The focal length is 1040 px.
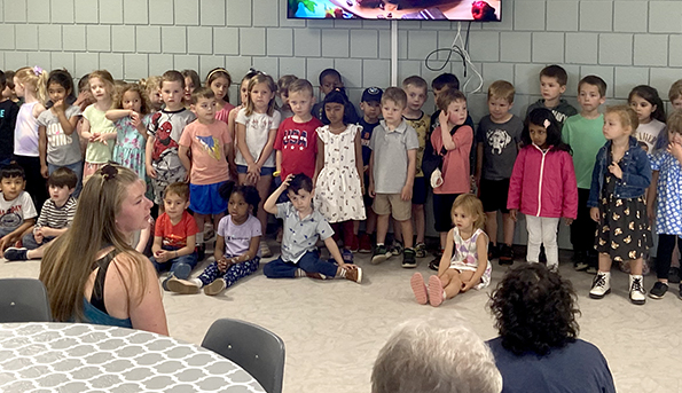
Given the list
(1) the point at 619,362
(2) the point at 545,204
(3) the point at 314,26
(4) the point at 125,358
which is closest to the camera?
(4) the point at 125,358

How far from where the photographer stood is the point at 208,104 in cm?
739

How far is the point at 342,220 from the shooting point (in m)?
7.17

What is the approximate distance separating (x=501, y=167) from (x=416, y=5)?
1.29 metres

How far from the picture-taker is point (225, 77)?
7.75 meters

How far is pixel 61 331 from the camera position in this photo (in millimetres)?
3291

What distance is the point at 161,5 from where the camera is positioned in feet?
26.9

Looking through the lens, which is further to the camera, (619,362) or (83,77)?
(83,77)

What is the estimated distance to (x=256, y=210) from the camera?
296 inches

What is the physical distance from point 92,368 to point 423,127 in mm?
4567

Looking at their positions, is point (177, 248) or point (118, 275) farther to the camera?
point (177, 248)

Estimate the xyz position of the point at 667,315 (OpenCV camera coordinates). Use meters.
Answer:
(1.86, 0.68, 5.85)

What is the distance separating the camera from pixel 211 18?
805cm

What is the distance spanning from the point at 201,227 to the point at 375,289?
1.54 meters

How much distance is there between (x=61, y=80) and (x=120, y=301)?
16.5 ft

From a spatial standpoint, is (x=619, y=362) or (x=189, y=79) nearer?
(x=619, y=362)

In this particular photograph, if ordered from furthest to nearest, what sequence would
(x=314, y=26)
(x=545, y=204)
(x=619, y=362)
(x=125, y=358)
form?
(x=314, y=26), (x=545, y=204), (x=619, y=362), (x=125, y=358)

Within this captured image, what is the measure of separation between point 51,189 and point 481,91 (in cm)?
314

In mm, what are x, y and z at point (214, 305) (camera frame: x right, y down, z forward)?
(-736, 638, 6177)

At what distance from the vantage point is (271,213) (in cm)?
760

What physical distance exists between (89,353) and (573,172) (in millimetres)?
4111

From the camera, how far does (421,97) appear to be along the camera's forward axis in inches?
285

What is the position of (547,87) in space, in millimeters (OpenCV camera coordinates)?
(1381, -730, 6932)
